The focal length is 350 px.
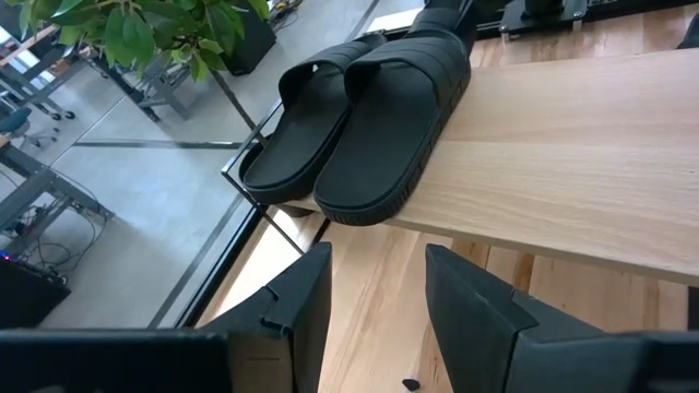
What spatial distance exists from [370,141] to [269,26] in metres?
3.805

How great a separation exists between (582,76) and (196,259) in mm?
1970

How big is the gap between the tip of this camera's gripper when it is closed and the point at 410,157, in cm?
17.7

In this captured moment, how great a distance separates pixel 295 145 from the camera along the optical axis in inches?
13.93

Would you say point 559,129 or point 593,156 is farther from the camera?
point 559,129

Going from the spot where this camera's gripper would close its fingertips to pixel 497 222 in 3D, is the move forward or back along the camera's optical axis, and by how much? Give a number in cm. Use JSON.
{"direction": "forward", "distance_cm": 13.3}

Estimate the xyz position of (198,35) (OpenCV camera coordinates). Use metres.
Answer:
(-0.144, -0.154, 0.329)

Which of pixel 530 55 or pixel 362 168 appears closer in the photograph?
pixel 362 168

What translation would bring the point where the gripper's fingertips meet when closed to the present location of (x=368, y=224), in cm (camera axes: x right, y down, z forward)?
(0.2, 0.0, 15.8)

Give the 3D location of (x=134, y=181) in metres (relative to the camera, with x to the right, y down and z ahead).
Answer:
(-1.746, -0.144, 2.824)

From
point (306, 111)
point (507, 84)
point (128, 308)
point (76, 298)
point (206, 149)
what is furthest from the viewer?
point (206, 149)

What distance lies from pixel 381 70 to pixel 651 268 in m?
0.272

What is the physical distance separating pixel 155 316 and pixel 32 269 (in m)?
0.960

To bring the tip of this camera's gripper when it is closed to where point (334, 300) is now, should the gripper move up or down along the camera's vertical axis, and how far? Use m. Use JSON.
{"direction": "down", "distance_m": 0.105}

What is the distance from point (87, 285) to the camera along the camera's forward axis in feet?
7.107

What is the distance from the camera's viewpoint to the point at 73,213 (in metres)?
2.694

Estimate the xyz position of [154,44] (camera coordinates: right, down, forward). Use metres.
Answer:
(-0.174, -0.137, 0.308)

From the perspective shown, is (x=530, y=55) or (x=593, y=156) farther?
(x=530, y=55)

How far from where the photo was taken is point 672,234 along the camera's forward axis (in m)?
0.193

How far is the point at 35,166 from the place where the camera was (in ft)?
7.813

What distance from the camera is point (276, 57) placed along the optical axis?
346.1 centimetres

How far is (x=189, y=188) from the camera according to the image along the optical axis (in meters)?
2.412

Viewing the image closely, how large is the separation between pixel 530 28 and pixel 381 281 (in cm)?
49.3

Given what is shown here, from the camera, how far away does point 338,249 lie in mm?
482

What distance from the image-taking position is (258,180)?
0.326 meters

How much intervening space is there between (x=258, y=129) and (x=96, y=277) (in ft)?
7.819

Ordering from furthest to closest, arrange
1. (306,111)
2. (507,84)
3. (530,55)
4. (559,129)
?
(530,55) > (306,111) > (507,84) > (559,129)
